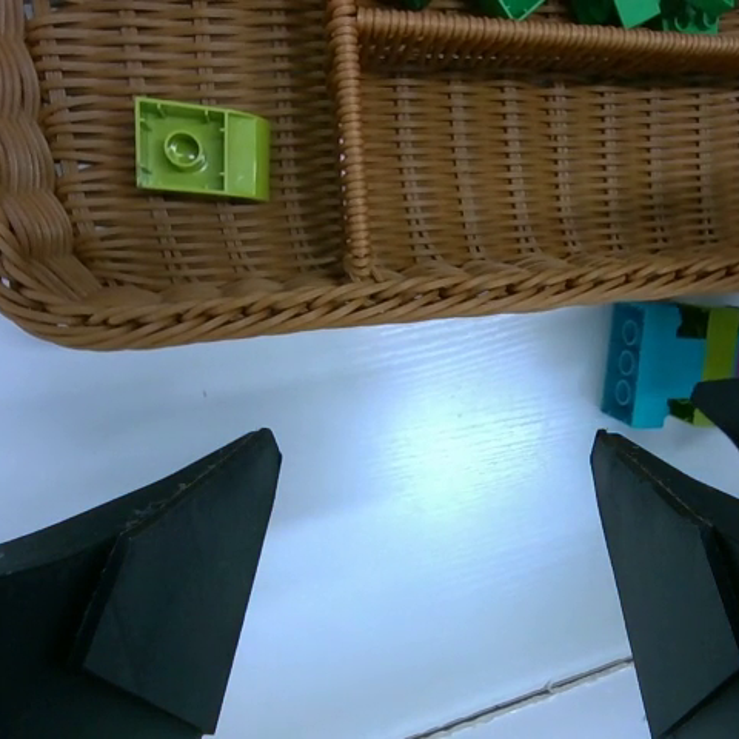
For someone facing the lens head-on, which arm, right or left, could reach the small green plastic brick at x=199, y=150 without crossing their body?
Right

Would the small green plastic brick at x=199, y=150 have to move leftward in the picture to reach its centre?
No

